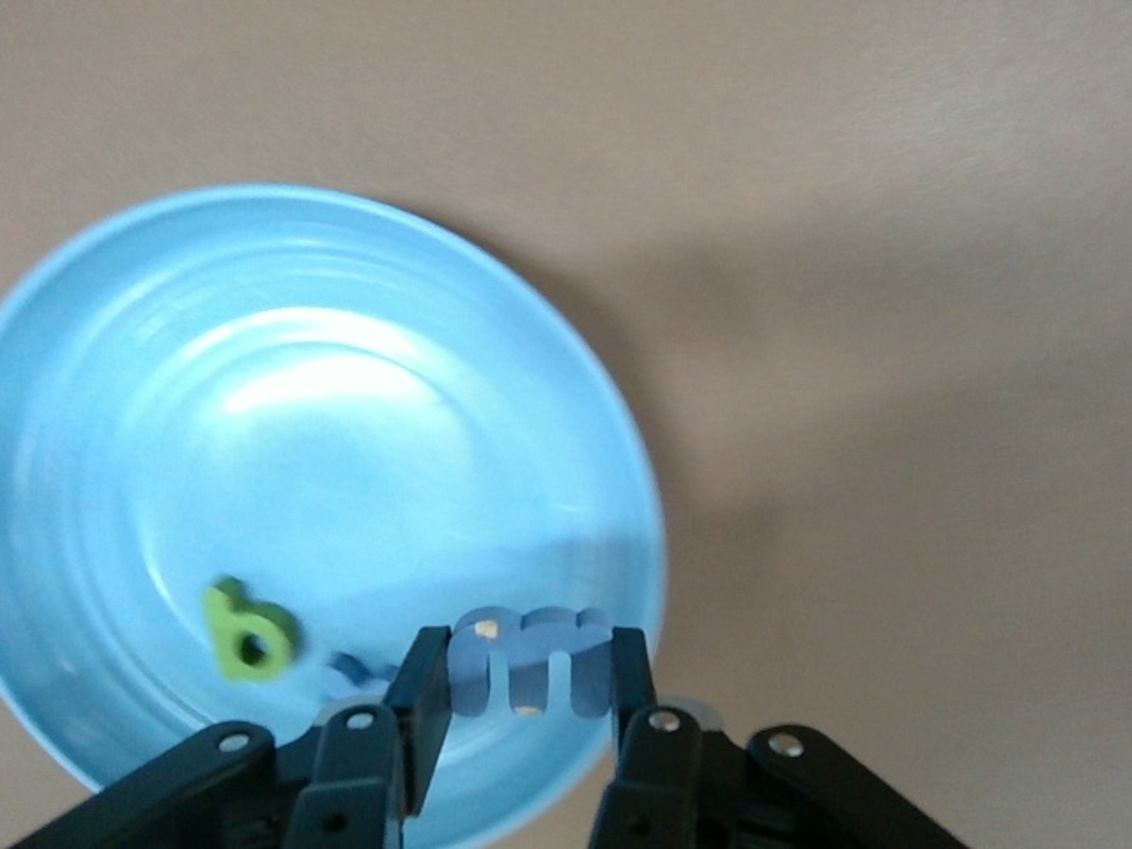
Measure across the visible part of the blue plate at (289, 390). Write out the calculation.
Real size ~ 13.9 cm
Edge pixels: (221, 188), (346, 653)
Size in pixels = sqrt((346 - 221)**2 + (653 - 188)**2) = 482 px
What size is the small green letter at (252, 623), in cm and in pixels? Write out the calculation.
Real size ~ 3.0 cm
Edge pixels: (243, 585), (266, 680)
Size in pixels = sqrt((266 - 243)**2 + (680 - 585)**2) = 98 px
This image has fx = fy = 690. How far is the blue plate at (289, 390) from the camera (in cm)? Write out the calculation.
Distance = focal length * real size / size in pixels = 690 * 13.9 / 482 = 19.9 cm
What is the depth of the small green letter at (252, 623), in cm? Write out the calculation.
Distance = focal length * real size / size in pixels = 690 * 3.0 / 98 = 21.1 cm
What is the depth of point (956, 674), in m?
0.213
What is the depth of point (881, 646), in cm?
21.2
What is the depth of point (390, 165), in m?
0.189
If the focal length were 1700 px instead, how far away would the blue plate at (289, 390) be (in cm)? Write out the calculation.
Distance = focal length * real size / size in pixels = 1700 * 13.9 / 482 = 49.0 cm
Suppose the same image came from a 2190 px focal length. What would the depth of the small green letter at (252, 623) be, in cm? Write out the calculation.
Distance = focal length * real size / size in pixels = 2190 * 3.0 / 98 = 67.0 cm
